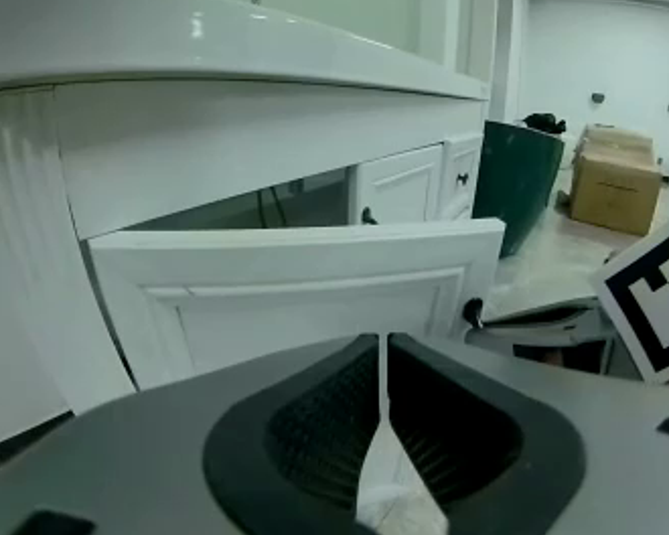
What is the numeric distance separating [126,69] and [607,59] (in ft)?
15.878

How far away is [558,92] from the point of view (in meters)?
2.941

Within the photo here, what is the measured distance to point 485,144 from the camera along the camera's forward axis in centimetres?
92.8

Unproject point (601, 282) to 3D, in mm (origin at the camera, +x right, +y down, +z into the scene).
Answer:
(145, 16, 135)

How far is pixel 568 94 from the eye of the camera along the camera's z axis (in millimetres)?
2882

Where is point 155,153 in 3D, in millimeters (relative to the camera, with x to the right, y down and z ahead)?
(-118, -68, 178)

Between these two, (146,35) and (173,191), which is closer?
(146,35)

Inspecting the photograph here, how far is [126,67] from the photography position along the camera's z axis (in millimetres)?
118

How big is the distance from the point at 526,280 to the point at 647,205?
1.200m

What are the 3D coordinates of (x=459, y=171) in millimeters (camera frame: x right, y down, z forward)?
(292, -220, 654)

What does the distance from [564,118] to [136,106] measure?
4.695 meters

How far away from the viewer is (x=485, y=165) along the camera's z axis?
996 millimetres

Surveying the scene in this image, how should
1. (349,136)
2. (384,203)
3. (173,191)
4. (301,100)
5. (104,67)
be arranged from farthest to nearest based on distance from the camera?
(384,203), (349,136), (301,100), (173,191), (104,67)

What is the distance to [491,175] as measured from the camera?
3.348 ft

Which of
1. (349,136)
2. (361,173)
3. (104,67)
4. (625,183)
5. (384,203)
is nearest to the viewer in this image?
(104,67)

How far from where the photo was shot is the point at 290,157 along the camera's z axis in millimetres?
267

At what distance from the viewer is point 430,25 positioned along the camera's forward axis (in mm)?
1289

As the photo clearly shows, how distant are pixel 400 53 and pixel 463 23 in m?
2.249

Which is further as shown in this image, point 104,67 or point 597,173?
point 597,173

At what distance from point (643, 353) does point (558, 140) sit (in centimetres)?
107.9

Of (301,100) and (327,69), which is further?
(301,100)

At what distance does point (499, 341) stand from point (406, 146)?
33.2cm

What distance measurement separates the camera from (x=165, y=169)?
18.8 centimetres
